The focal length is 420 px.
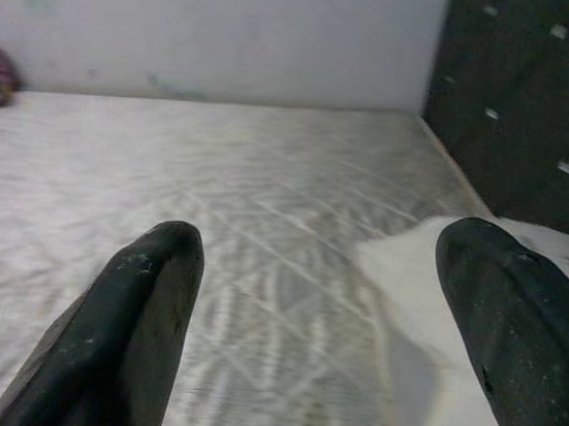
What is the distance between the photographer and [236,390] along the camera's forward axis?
1.659 feet

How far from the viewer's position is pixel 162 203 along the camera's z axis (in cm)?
83.1

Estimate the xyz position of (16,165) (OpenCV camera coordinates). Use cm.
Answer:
(-58.2, -10.3, 93.0)

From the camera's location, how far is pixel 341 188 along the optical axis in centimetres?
91.5

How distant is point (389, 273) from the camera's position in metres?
0.544

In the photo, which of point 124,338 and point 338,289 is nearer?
point 124,338

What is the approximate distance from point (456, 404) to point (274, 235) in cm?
45.0

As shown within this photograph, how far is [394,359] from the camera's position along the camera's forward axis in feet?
1.508

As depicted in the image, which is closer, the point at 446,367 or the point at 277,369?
the point at 446,367

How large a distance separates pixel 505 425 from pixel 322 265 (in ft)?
2.067

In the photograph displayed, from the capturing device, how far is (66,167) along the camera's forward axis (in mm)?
930

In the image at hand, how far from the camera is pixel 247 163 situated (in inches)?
38.68

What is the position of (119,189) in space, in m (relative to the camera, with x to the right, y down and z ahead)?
(-0.336, -0.048, 0.868)

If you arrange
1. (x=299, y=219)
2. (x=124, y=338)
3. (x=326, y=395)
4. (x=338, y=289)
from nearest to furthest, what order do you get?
1. (x=124, y=338)
2. (x=326, y=395)
3. (x=338, y=289)
4. (x=299, y=219)

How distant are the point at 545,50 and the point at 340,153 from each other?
479 mm

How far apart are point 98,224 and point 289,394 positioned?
0.473 meters

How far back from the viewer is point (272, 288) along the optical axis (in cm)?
65.4

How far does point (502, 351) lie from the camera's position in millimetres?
75

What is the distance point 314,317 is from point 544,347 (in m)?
0.562

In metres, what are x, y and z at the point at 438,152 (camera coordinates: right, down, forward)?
(0.398, -0.158, 1.086)

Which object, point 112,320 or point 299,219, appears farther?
point 299,219

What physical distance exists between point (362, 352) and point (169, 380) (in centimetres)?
52.1

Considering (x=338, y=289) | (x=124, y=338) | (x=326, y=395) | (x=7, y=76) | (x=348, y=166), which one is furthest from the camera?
(x=7, y=76)
